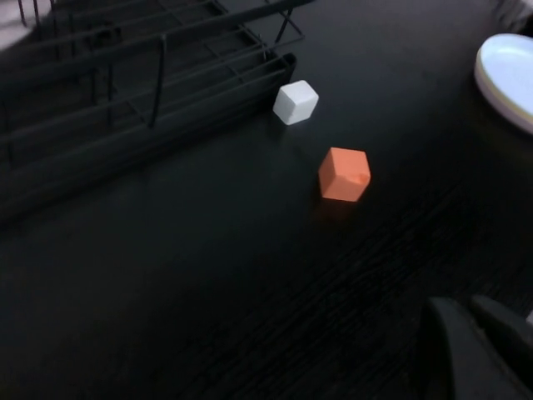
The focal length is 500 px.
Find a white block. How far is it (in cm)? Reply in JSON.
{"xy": [296, 99], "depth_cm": 53.1}
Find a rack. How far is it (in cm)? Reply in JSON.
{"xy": [92, 93], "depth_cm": 48.2}
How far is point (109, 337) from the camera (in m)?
0.352
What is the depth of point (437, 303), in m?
0.105
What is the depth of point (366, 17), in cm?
74.8
